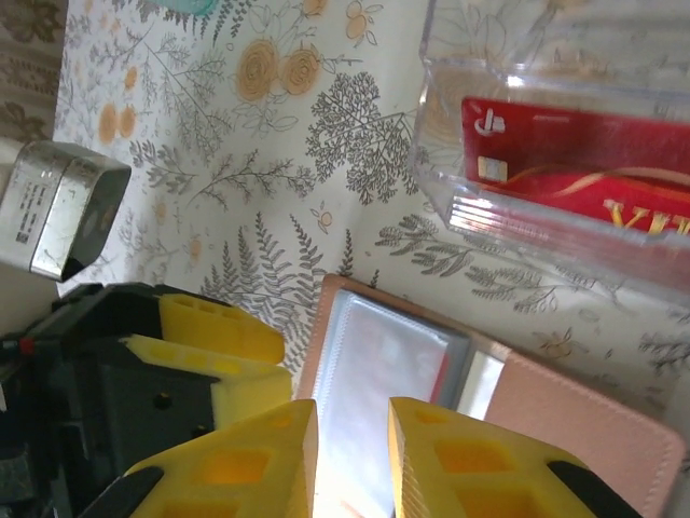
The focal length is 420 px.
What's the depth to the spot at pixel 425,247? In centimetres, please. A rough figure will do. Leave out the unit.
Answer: 19
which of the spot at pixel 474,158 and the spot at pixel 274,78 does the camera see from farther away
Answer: spot at pixel 274,78
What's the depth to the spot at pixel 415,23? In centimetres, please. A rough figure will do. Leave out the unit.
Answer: 20
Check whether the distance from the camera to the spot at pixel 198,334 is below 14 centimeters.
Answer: No
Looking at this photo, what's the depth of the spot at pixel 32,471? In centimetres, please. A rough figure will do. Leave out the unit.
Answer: 13
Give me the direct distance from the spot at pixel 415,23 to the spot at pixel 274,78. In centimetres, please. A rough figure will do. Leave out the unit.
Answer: 10
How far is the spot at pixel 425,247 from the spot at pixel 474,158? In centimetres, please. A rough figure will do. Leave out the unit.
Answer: 6
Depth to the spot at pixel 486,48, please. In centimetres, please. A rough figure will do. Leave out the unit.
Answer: 18
